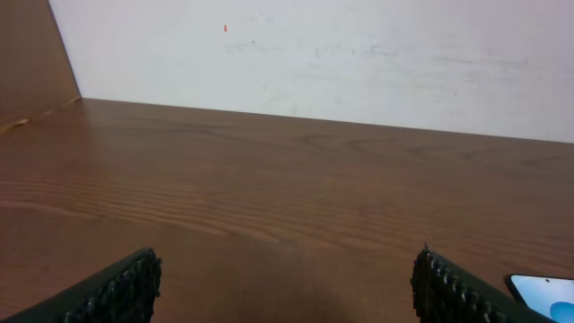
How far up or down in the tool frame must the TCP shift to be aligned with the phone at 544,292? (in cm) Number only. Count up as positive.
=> -15.6
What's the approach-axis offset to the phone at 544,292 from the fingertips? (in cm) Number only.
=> 11.8
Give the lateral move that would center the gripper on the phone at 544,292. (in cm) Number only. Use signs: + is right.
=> 23.9
